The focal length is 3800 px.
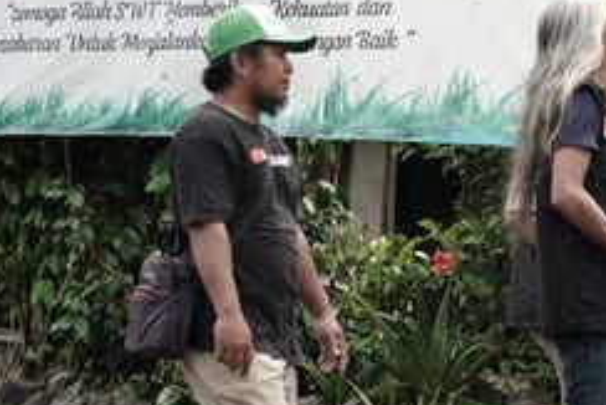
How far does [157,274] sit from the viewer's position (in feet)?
34.0

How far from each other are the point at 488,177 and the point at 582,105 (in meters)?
4.75

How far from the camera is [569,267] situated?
10331 millimetres

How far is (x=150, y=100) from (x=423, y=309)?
1.50m

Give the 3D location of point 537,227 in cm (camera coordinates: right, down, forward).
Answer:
(65, 7, 1055)

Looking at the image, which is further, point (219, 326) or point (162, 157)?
point (162, 157)

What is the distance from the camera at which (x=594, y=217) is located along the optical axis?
10.2 meters

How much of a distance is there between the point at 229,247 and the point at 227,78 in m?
0.53

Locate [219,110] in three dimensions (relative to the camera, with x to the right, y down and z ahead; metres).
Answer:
(-0.23, -0.25, 10.39)

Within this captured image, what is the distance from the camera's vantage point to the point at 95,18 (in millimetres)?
15733

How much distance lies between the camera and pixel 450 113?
1434 centimetres

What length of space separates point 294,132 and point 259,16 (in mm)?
4413

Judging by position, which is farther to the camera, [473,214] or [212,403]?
[473,214]

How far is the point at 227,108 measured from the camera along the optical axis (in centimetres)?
1043

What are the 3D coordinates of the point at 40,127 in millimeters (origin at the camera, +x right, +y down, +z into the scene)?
(-1094, -311, 15864)

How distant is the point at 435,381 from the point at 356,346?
471 mm

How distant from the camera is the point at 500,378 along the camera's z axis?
14.8 m

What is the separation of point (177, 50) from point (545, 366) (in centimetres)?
201

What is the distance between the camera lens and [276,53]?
1044 cm

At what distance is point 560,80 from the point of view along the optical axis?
10.5 m

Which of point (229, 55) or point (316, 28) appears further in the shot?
point (316, 28)
